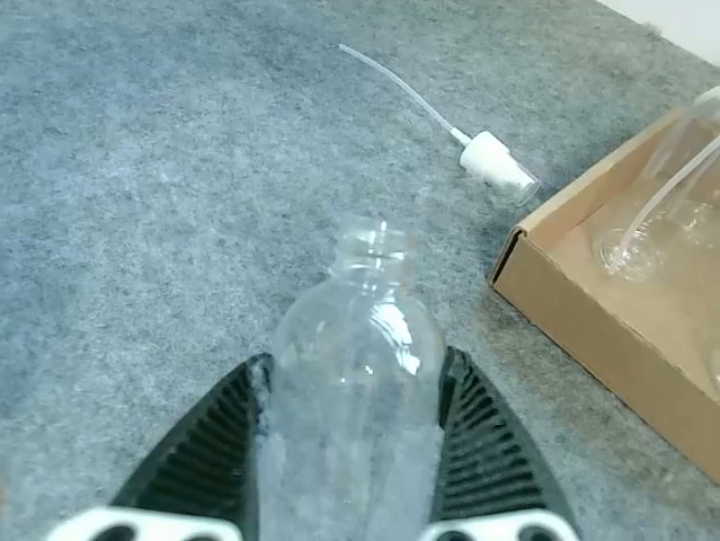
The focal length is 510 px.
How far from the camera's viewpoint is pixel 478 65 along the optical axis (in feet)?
1.152

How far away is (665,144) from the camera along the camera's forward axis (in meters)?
0.279

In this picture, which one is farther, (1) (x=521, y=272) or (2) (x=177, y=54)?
(2) (x=177, y=54)

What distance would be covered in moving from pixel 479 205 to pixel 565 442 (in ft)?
0.418

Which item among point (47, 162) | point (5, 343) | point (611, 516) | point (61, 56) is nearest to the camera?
point (611, 516)

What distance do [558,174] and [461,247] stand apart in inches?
3.40

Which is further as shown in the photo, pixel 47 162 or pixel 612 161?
pixel 47 162

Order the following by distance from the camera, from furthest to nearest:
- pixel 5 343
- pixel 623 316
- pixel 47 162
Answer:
pixel 47 162, pixel 623 316, pixel 5 343

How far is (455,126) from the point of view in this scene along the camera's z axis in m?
0.310

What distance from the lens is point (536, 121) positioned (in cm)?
32.0

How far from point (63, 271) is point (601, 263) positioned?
0.824 feet

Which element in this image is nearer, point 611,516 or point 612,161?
point 611,516

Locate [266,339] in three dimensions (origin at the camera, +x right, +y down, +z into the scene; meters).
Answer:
(-0.039, 0.029, 0.215)

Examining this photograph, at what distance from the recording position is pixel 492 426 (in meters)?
0.096

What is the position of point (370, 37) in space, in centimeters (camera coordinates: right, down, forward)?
(0.7, -16.4, 36.0)

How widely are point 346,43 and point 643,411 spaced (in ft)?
0.951

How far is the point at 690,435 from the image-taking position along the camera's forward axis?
190 millimetres

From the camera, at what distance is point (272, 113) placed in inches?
11.94

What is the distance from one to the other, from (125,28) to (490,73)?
0.809ft

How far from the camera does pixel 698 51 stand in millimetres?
385

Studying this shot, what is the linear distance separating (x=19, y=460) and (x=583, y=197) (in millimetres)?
252

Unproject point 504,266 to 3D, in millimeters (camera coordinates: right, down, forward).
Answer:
(64, -2, 224)

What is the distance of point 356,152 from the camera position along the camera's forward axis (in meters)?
0.290
